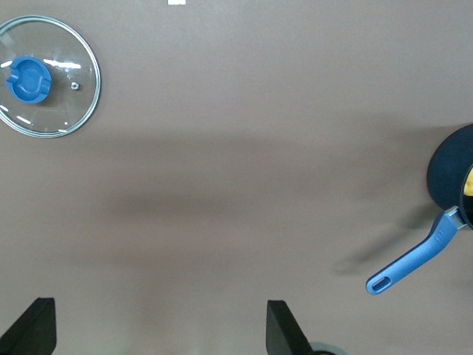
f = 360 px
In its own camera frame, must the tool tip rise or drop to point straight at the lid at (40, 76)? -> Move up in the image.
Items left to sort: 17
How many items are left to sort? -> 17 items
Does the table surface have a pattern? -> No, it is plain greyish beige with soft shadows across it.
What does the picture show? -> A glass lid with a blue knob and a dark blue pan with a blue handle lie on a plain surface, with dark gripper fingers at the bottom edge.
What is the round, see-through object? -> A glass lid
